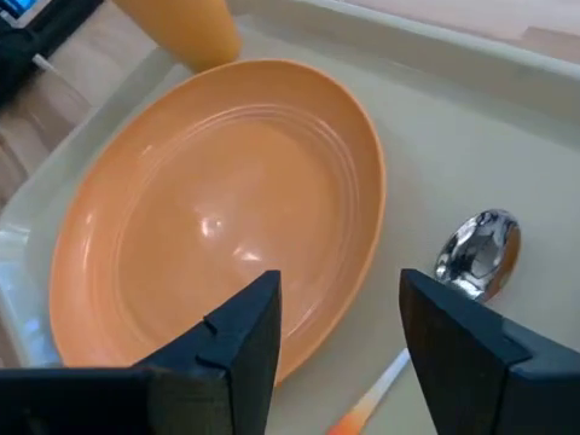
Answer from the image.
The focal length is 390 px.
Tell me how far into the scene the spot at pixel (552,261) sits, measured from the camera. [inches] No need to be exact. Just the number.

7

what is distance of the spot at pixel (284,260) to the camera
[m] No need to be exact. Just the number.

0.25

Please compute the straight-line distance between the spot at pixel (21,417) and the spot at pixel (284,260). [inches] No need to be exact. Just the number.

8

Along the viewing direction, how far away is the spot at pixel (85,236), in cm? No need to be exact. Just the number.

31

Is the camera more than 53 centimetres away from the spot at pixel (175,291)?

no

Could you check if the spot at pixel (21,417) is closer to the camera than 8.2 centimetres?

yes

